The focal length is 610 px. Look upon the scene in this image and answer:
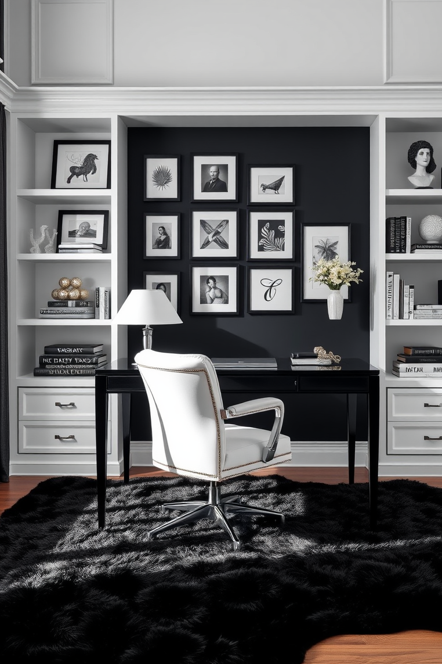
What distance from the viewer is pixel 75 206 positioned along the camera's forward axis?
447 centimetres

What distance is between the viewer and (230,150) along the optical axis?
14.4 ft

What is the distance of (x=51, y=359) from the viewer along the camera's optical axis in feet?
13.8

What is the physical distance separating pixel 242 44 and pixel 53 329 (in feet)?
8.02

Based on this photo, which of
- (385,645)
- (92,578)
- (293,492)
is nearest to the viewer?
(385,645)

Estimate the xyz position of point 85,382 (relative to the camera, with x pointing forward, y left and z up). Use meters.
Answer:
(4.17, 0.92, -0.34)

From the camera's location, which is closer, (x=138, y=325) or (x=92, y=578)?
(x=92, y=578)

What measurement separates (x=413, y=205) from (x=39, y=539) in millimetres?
3293

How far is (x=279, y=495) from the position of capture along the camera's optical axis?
3.61 m

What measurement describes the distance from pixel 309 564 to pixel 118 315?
1697mm

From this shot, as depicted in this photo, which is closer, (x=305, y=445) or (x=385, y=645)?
(x=385, y=645)

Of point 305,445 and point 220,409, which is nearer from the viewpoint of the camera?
point 220,409

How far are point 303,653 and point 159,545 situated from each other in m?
1.01

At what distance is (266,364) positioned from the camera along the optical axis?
10.8 ft

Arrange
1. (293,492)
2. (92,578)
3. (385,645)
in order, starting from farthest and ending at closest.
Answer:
(293,492) > (92,578) > (385,645)

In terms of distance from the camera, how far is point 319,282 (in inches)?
170

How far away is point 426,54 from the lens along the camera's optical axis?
4.12m

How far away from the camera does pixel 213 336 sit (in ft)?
14.6

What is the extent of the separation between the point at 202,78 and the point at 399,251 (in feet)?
5.98

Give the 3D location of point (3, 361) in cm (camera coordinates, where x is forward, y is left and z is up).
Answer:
(398, 141, -19)

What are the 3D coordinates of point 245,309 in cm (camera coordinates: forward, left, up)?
(444, -18, 17)

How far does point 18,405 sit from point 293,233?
2.28m

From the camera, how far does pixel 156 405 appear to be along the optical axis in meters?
2.94
